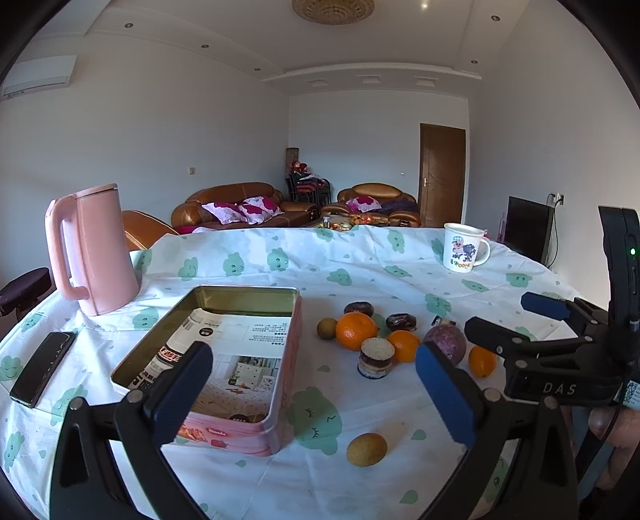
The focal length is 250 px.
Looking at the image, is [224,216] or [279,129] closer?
[224,216]

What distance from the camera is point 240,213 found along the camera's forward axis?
105.35 inches

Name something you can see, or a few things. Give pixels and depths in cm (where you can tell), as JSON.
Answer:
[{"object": "black phone", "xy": [42, 374]}, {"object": "purple passion fruit", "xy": [446, 344], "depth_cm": 21.0}, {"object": "yellow-brown fruit", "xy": [366, 449], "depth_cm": 13.3}, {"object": "pink kettle", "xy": [94, 256]}, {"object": "pink open tin", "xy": [285, 361], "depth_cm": 19.2}]

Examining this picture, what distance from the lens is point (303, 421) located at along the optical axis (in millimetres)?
180

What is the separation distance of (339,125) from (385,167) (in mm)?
1228

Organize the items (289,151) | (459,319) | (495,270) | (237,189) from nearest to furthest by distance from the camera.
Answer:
(459,319)
(495,270)
(237,189)
(289,151)

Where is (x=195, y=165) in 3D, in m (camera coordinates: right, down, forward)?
(-1.489, -1.363, 2.620)

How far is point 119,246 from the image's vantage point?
0.332 meters

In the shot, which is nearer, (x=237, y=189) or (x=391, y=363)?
(x=391, y=363)

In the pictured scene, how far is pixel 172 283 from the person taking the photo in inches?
15.91

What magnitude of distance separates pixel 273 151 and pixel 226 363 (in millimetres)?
4593

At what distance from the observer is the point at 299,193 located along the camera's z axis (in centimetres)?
426.0

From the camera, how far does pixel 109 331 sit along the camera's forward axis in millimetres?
262

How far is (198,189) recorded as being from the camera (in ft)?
9.072

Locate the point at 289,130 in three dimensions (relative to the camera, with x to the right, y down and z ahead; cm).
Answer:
(-50.4, -297.6, 445.7)

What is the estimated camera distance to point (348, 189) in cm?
425.5

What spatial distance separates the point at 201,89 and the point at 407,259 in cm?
341.1

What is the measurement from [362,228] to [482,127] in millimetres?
4018
